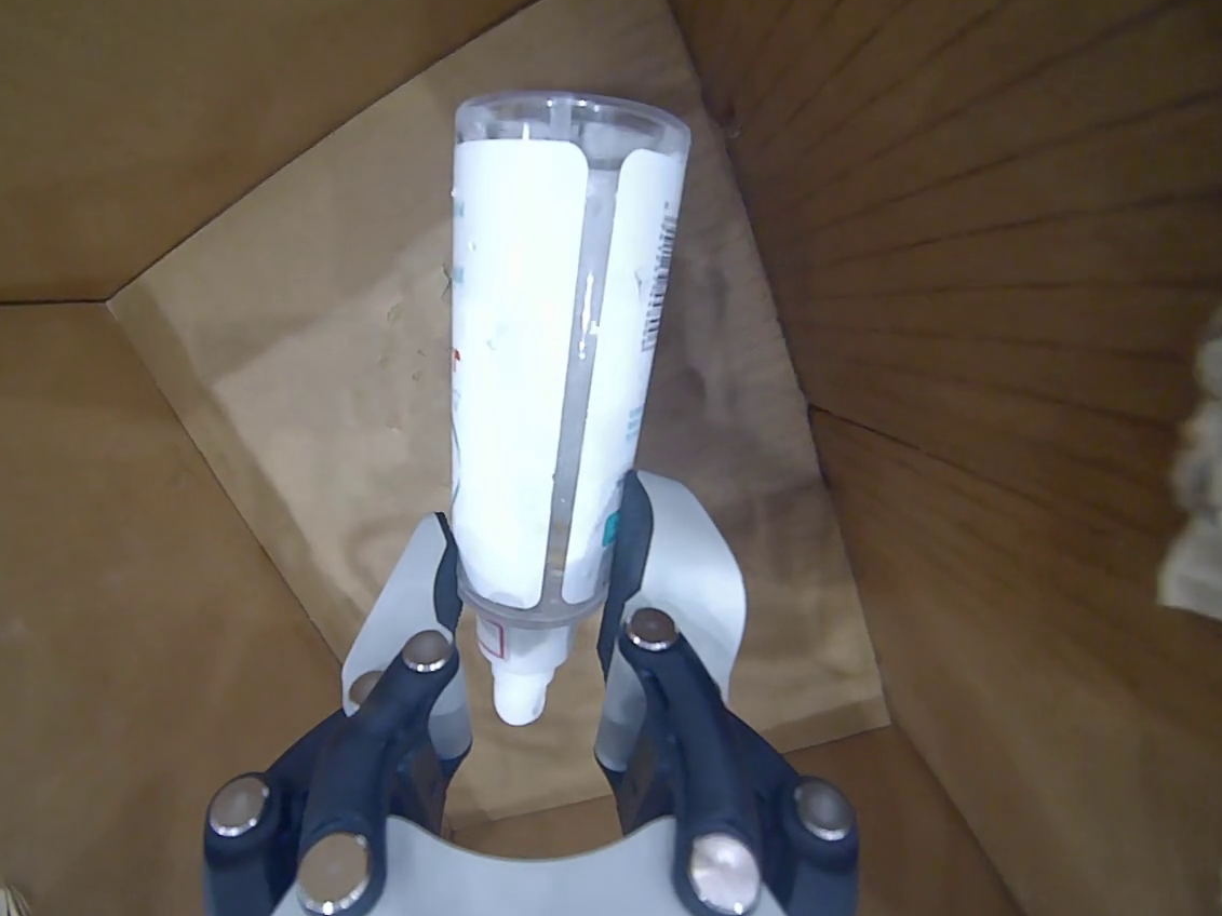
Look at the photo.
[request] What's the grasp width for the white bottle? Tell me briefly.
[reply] From the image, the width of the white bottle is estimated at 36 mm.
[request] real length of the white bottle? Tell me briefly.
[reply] The true length of the white bottle, not its pixel size, is 115 mm.
